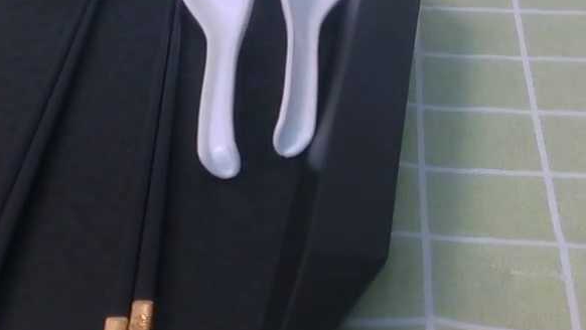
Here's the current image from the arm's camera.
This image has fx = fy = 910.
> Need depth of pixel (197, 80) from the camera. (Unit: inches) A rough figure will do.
That's 15 in.
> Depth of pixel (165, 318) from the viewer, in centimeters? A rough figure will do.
I'd estimate 29 cm.
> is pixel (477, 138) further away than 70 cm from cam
no
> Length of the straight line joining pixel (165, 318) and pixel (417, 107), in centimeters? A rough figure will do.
~14 cm
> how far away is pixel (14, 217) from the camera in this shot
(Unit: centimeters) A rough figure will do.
Roughly 32 cm from the viewpoint.
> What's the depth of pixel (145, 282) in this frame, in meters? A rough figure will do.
Roughly 0.30 m from the viewpoint.
